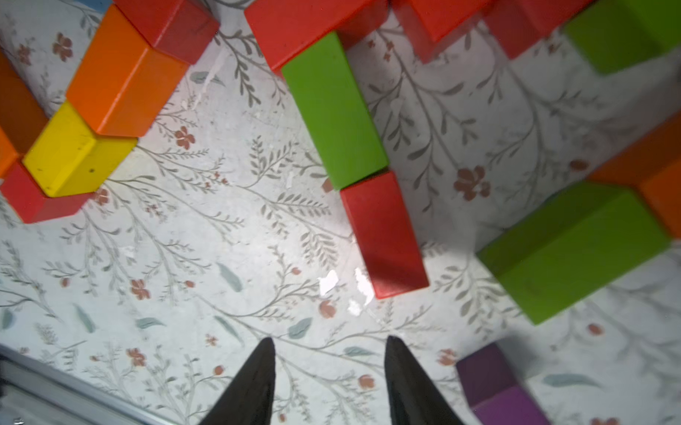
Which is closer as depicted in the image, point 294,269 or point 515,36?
point 515,36

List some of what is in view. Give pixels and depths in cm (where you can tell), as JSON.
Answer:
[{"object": "yellow block", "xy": [72, 151], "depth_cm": 14.5}, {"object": "green brick", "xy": [334, 112], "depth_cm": 11.5}, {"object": "orange block", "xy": [123, 73], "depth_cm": 12.9}, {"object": "orange brick", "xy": [662, 169]}, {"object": "broad red block", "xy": [309, 23], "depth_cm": 10.9}, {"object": "red brick", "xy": [384, 232], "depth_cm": 12.5}]

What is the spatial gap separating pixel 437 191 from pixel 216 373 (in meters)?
0.211

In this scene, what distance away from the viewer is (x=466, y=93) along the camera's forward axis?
13.1 cm

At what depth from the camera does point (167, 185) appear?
172mm

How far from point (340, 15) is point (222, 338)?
0.210 metres

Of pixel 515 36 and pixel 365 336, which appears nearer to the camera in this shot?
pixel 515 36

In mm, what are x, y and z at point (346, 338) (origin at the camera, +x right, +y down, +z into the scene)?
(4, 81, 172)

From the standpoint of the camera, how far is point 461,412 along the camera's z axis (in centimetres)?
16.9

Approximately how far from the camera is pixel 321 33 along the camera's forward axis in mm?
109

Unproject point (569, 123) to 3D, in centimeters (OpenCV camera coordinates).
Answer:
(11.3, -4.1, 12.6)

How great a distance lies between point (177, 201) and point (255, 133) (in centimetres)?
7.5

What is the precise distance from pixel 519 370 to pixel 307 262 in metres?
0.145

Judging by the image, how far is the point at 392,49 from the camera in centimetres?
13.2

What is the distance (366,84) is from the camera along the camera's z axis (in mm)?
138

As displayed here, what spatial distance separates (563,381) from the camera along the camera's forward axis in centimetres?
15.3

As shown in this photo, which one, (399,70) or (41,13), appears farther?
(41,13)

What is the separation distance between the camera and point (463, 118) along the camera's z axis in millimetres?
133
